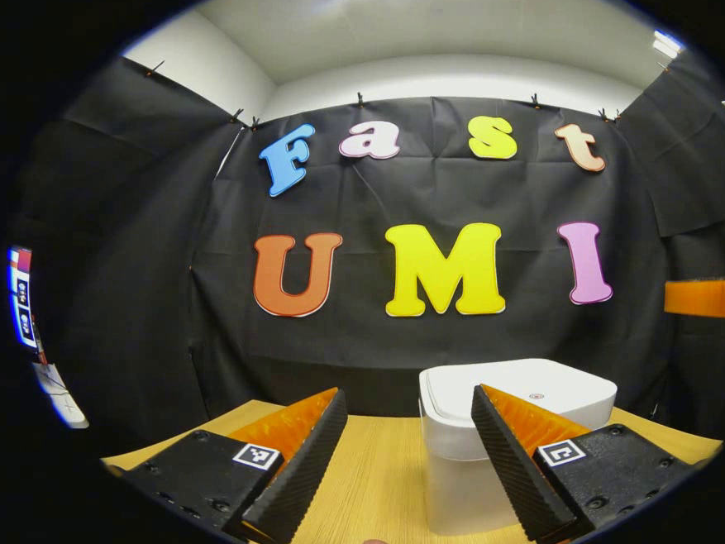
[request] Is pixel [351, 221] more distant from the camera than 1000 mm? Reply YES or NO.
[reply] NO
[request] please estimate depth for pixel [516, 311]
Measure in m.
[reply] 0.69
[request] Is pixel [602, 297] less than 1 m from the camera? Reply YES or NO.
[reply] YES
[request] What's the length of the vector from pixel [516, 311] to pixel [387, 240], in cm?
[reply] 47
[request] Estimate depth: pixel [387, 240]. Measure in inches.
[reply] 32
